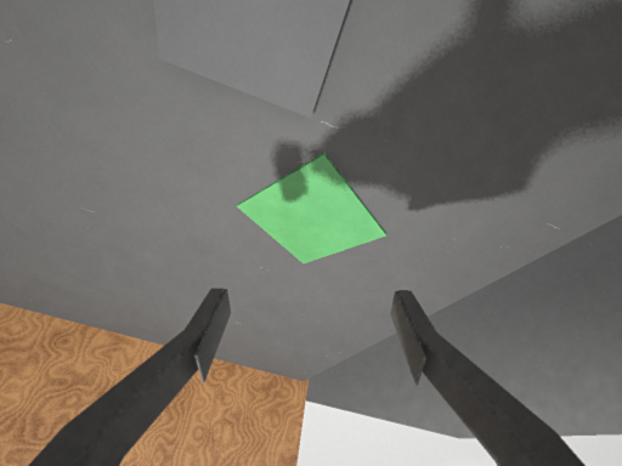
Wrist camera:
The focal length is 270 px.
The point at x=123, y=313 is how far from the camera?
[A] 5.3 inches [B] 7.9 inches [C] 17.8 inches [D] 11.9 inches
C
depth of the point at x=420, y=89
[A] 5.3 inches [B] 2.7 inches [C] 20.8 inches [D] 10.5 inches
A
Kindly provide the distance between the point at x=275, y=453 and the tile at x=312, y=211.
[A] 34.8 inches [B] 8.7 inches [C] 21.9 inches [D] 13.8 inches
C
Estimate the distance between the camera and the point at x=275, y=453.
[A] 4.5 inches [B] 20.6 inches [C] 9.7 inches
B
Quick one: depth of the tile at x=312, y=211?
[A] 4.8 inches [B] 8.1 inches
B
